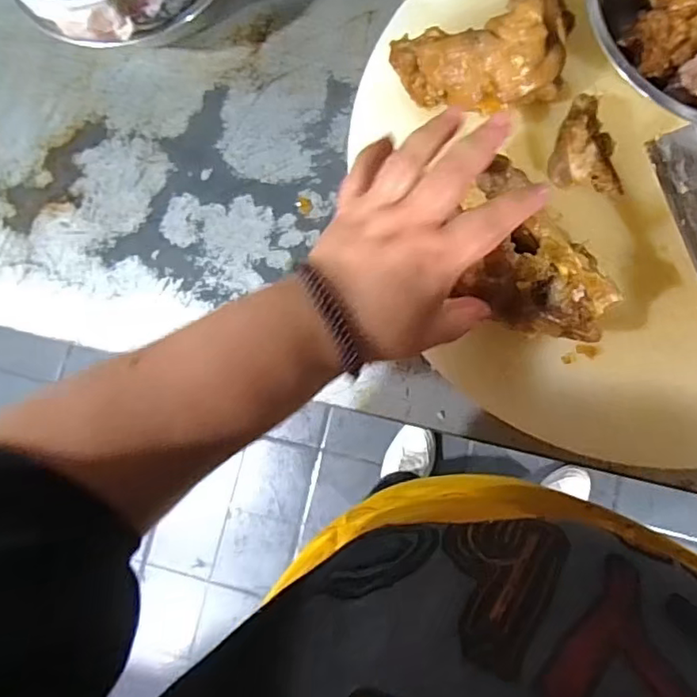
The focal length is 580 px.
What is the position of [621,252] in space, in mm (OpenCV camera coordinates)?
(186, -67, 370)

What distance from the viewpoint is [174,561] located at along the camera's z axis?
130.9cm

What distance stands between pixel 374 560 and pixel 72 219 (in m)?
0.391

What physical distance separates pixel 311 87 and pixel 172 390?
1.033 ft

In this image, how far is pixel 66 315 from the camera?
1.601ft

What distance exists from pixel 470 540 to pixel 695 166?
21.5 cm

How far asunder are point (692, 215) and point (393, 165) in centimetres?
16.7

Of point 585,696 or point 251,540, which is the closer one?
point 585,696

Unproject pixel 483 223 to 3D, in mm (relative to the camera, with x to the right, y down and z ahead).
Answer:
(68, -64, 278)

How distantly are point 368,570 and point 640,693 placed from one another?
103mm

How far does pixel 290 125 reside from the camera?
467 mm

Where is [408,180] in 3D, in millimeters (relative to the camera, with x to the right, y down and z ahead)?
(31, -87, 285)

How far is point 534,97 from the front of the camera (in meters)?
0.362

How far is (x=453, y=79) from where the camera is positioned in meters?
0.363

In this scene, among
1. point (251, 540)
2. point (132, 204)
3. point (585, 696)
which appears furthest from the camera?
point (251, 540)

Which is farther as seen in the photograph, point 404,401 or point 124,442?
point 404,401

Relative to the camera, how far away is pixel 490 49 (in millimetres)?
348

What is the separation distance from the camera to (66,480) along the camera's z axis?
24.4cm

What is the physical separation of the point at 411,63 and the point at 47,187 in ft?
1.067

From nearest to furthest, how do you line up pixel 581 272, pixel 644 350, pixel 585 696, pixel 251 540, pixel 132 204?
pixel 585 696
pixel 581 272
pixel 644 350
pixel 132 204
pixel 251 540

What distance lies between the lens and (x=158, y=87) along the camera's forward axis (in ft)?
1.604

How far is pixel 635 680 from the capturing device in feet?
0.671
